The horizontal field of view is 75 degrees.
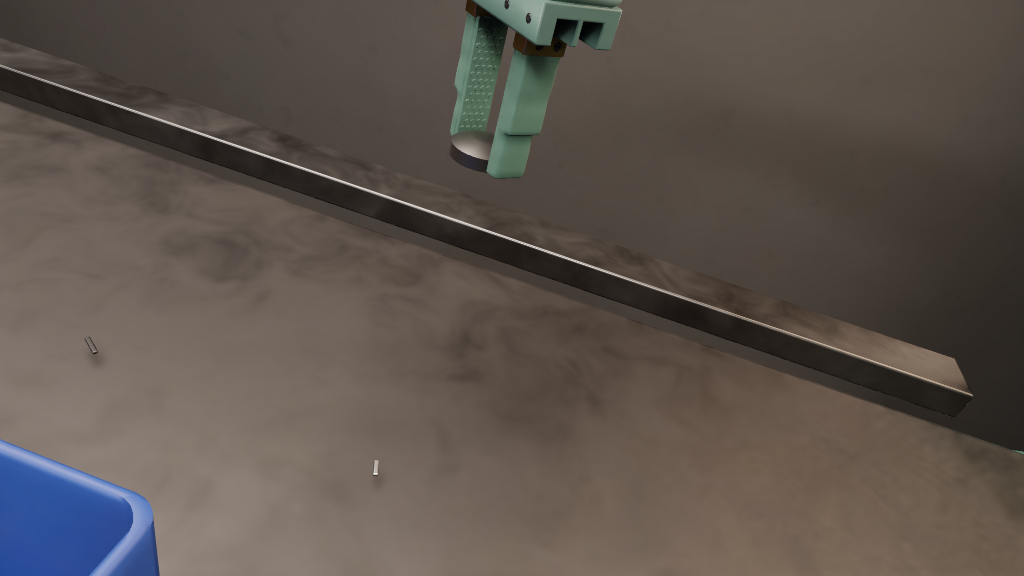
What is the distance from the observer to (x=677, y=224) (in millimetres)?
1624

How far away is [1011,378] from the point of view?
1612 mm

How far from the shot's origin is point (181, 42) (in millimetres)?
1708

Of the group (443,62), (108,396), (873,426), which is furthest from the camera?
(443,62)

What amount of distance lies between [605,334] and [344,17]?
1.318 meters

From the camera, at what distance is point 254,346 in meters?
0.432

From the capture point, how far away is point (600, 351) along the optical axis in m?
0.512

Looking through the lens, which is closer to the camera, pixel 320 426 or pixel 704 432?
pixel 320 426

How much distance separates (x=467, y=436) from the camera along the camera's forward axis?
0.412 metres

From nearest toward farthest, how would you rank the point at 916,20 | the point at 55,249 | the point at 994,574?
the point at 994,574 → the point at 55,249 → the point at 916,20

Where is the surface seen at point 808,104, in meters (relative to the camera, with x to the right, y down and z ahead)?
(0.623, -0.385, 1.416)

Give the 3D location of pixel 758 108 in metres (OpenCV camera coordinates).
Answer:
(0.528, -0.385, 1.444)

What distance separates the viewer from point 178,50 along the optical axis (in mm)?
1722

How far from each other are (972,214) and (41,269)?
1.646 metres

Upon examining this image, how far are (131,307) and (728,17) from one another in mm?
1289

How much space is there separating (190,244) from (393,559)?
0.297 m

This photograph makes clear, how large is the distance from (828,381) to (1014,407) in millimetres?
425

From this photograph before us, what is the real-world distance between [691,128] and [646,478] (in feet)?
4.014

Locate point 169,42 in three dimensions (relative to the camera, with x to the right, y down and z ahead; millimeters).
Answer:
(-872, -625, 1716)

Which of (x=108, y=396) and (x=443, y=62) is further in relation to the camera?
(x=443, y=62)

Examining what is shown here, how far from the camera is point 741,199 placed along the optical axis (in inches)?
61.19

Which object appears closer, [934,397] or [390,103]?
[934,397]

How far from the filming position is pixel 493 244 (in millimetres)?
656
